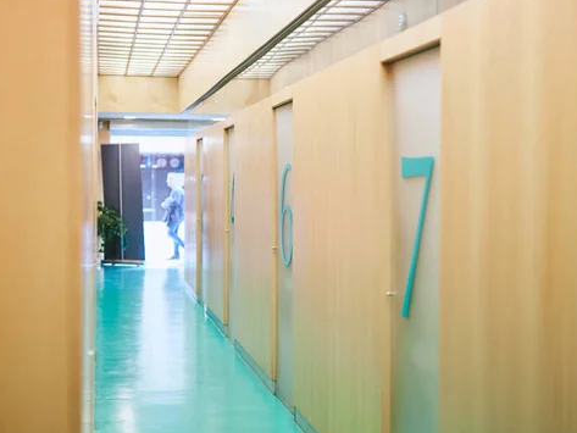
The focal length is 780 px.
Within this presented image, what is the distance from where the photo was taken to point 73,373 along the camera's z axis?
197 cm

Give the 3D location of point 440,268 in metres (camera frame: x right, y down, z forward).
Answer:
(0.74, 0.26, 3.80)

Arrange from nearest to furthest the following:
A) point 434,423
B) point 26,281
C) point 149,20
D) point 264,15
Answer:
1. point 26,281
2. point 434,423
3. point 264,15
4. point 149,20

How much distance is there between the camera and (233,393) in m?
7.81

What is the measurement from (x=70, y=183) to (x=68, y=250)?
0.55ft

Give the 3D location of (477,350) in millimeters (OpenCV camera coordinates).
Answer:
(833, 591, 3448)

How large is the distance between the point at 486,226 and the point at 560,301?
582 millimetres

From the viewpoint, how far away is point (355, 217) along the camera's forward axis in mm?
5191

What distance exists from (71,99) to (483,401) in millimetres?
2315

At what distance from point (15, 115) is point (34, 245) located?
0.32 m

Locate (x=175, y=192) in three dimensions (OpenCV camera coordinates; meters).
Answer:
(-3.15, -0.68, 21.53)

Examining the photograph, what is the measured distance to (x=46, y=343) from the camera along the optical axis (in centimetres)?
193

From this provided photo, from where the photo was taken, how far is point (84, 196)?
2492 mm

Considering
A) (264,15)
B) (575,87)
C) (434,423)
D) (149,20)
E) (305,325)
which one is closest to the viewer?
(575,87)

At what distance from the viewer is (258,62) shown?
839 centimetres

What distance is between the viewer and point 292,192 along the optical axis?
22.7 ft

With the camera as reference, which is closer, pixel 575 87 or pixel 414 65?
pixel 575 87

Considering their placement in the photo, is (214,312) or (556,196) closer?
(556,196)

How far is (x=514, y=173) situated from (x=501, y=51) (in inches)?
20.2

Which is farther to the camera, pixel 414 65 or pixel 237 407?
pixel 237 407

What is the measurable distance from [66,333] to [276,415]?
5.35m

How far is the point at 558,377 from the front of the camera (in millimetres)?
2884

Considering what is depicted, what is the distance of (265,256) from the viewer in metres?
8.14
